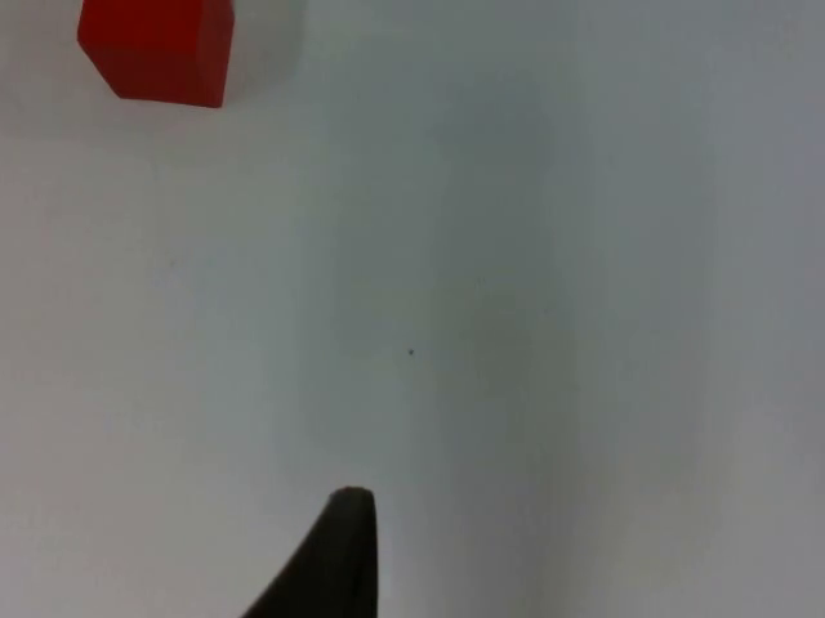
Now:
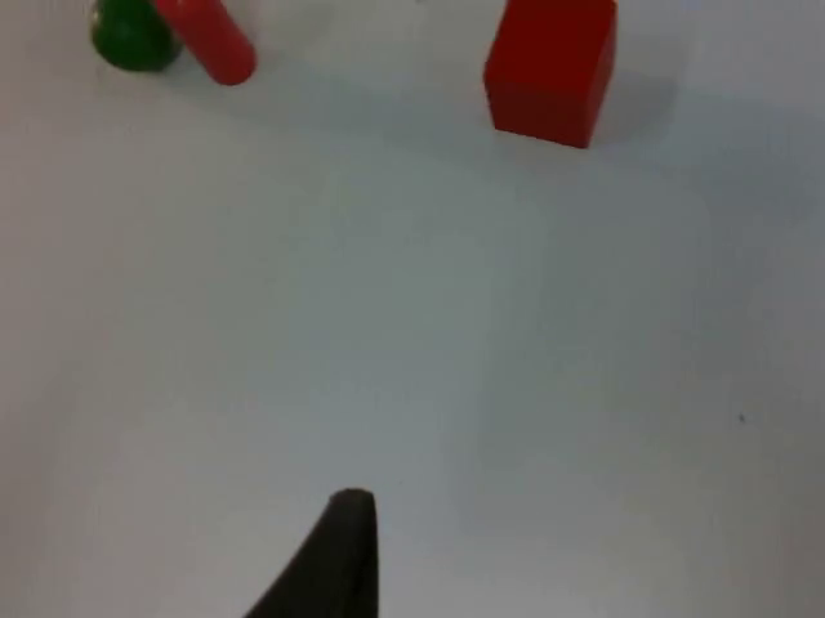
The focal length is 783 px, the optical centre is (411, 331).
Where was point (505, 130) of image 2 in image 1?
[129, 98]
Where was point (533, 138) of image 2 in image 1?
[163, 102]
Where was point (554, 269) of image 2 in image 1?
[213, 240]
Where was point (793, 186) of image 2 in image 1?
[427, 119]
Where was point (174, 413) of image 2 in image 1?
out of view
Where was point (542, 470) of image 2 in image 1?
[237, 451]
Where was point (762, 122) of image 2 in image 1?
[388, 59]
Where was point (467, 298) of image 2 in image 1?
[124, 287]
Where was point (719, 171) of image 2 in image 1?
[357, 114]
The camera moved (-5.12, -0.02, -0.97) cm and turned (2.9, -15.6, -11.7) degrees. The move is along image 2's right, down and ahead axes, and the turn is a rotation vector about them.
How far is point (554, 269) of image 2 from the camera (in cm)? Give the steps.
Same point in image 1: (213, 240)
Lens distortion: small
Corrected for the turn = (213, 240) rotated by (-2.9, 15.6, 11.7) degrees = (447, 266)
Shift in x = 447 - 554 = -107 px
Pixels from centre = 447 - 411 = 36 px
Depth = (focal length · move right - pixels from centre · move ahead) / shift = (783 · (-5.12) - 36 · (-0.97)) / (-107) = (-4008.96 - (-34.92)) / (-107) = -3974.04 / (-107) = 37.1 cm
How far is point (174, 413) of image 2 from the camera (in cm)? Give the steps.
Same point in image 1: out of view, so can't triangulate
Depth ≈ 39.6 cm
